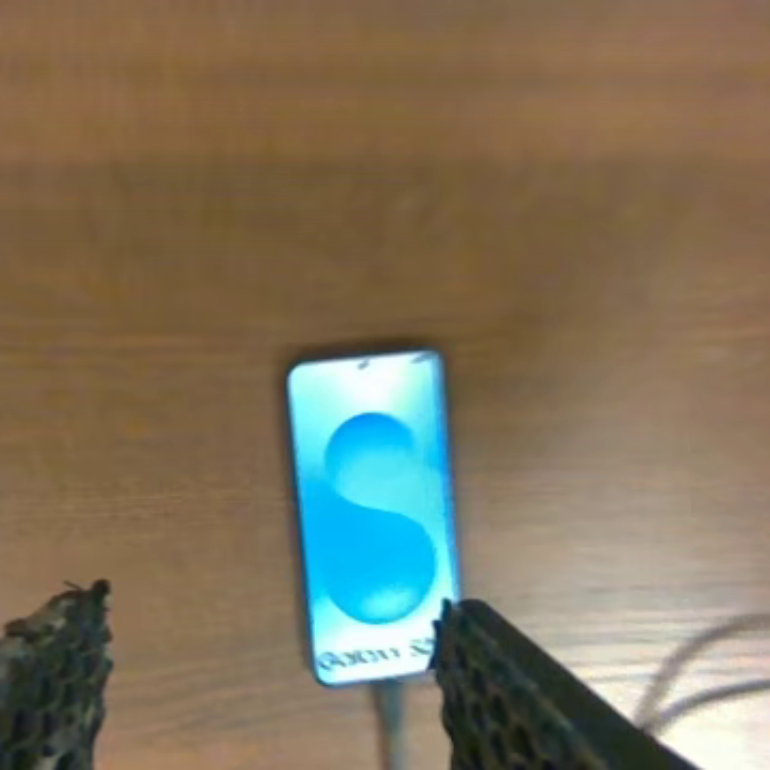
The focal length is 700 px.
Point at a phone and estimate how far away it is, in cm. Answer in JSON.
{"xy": [366, 398], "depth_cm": 33.1}
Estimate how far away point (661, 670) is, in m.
0.368
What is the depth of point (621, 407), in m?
0.359
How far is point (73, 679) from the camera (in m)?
0.081
